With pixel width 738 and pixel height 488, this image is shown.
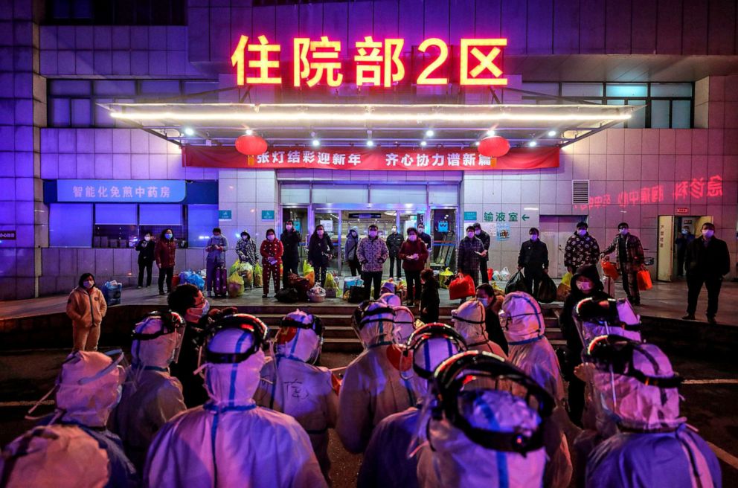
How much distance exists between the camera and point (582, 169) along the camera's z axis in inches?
535

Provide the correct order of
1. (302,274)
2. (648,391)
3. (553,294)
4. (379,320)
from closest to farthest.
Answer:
1. (648,391)
2. (379,320)
3. (553,294)
4. (302,274)

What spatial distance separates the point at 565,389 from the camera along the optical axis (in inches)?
225

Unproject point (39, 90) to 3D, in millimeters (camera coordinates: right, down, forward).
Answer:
(-11214, -5233, 13766)

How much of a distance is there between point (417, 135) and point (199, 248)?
327 inches

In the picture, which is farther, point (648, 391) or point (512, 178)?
point (512, 178)

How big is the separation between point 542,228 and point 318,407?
13.2 m

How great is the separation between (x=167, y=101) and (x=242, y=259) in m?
4.61

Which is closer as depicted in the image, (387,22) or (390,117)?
(390,117)

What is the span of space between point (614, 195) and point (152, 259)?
49.6 feet

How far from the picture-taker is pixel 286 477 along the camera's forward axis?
1622 millimetres

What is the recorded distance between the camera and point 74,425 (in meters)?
1.63

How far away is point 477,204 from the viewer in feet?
45.0

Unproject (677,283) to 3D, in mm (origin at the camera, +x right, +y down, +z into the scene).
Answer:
(10087, 1302, 13219)

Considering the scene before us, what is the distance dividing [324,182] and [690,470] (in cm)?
1352

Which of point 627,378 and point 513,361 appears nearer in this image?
point 627,378

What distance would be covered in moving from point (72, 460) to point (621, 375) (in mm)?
2097

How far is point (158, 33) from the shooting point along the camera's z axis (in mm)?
13766

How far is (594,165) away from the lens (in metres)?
13.6

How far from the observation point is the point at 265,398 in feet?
8.19

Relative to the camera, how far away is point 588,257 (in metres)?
8.83

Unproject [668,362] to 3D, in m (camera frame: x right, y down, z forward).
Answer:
(1.24, 0.49, 1.67)

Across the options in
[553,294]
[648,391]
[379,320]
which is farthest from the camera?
[553,294]
